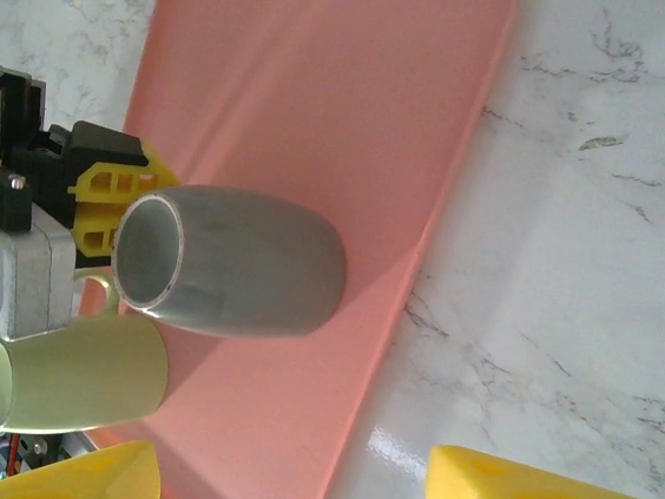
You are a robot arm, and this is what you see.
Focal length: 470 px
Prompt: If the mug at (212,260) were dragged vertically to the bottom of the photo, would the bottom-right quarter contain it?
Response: no

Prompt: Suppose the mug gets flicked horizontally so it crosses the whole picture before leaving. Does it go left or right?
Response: right

